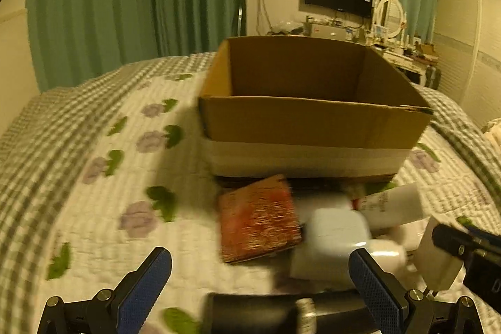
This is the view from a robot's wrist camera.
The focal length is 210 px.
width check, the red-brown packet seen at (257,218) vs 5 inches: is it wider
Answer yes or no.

No.

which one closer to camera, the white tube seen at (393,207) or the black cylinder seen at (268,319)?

Pretty sure it's the black cylinder.

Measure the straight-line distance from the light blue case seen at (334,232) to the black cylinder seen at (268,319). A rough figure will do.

Best guess: 8 centimetres.

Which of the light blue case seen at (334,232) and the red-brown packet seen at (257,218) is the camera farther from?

The red-brown packet, it's more distant.

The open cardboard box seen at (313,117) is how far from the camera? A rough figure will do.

Close to 15 centimetres.

